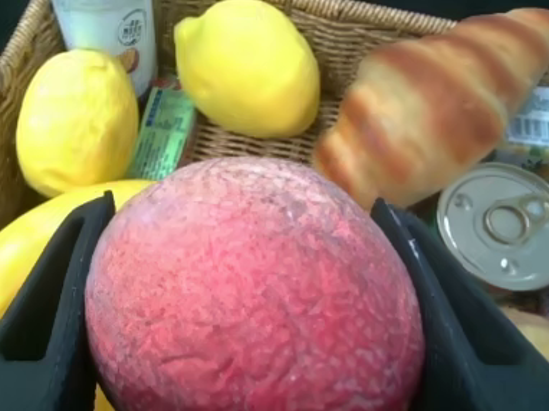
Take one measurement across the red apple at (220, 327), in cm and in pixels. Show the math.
True span ≈ 6.4 cm
Endpoints: (96, 368), (405, 269)
Apparent span = √((405 - 96)² + (368 - 269)²) = 324 px
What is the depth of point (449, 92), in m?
0.194
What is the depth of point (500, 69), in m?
0.197
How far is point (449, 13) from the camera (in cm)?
32.5
